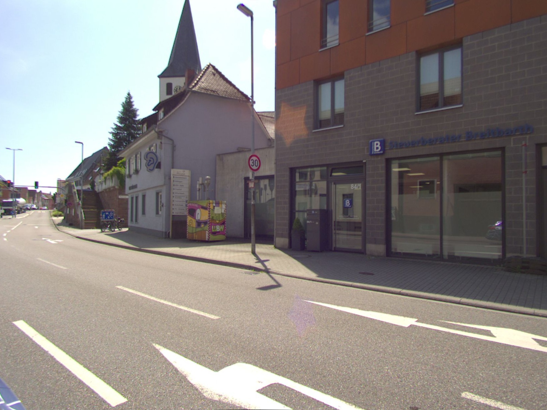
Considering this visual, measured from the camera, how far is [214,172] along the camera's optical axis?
18.9 meters

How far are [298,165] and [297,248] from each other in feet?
9.73

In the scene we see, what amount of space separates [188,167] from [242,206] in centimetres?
365

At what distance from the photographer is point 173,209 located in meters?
17.3

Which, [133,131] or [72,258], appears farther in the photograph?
[133,131]

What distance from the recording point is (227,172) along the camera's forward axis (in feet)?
59.9

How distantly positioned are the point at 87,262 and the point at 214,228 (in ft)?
21.4

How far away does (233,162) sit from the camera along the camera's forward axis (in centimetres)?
1807

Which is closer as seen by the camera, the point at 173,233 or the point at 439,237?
the point at 439,237

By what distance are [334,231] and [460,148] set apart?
14.4 ft

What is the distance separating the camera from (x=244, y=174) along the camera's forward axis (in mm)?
17498

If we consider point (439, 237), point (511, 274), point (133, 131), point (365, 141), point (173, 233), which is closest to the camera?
point (511, 274)

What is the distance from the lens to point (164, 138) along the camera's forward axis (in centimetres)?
1749

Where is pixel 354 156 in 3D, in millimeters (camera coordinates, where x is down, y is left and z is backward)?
(-1536, -2621, -11220)

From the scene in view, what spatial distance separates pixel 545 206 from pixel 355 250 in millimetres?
4986

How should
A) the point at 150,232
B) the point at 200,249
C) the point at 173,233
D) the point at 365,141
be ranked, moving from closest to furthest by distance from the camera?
the point at 365,141 < the point at 200,249 < the point at 173,233 < the point at 150,232

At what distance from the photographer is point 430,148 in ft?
32.3

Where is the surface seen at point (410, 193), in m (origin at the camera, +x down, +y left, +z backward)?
(-0.34, -4.07, -10.39)

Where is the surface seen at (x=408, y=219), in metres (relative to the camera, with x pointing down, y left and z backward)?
(0.41, -4.02, -10.43)

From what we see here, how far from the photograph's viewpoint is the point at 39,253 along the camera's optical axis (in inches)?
462

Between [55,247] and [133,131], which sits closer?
[55,247]

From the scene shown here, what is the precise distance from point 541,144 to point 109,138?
51769 mm

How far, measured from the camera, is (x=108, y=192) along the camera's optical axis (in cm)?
3633
